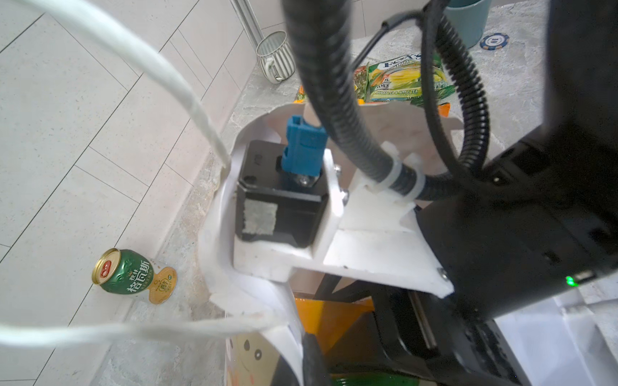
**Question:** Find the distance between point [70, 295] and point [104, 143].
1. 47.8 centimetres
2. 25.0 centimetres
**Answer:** 2. 25.0 centimetres

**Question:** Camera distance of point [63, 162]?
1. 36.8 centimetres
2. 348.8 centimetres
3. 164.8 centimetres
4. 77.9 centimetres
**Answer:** 1. 36.8 centimetres

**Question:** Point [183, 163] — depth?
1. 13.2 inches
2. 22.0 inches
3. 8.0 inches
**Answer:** 2. 22.0 inches

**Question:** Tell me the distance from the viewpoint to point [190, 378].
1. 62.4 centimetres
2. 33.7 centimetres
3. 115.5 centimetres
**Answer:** 2. 33.7 centimetres

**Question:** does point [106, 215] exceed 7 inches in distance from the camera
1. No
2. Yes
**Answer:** 2. Yes

